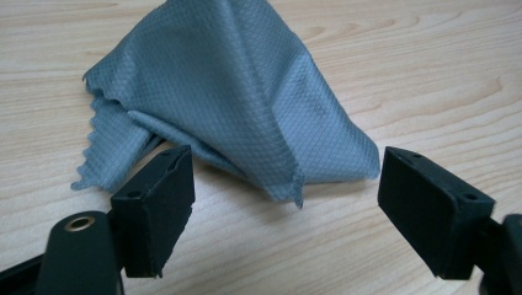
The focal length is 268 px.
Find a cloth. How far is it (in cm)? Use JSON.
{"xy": [247, 92], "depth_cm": 11.9}
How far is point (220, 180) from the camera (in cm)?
14.8
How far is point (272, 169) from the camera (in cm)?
12.6
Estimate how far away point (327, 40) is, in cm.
23.2
